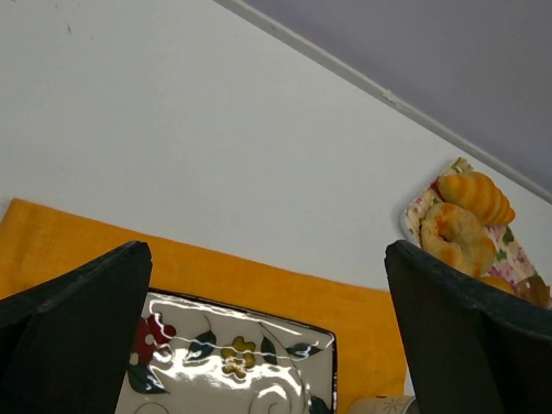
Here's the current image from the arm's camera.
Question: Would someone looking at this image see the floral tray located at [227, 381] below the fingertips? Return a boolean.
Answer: True

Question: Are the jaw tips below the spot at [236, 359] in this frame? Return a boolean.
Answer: False

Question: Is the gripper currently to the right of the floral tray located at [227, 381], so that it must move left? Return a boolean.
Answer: True

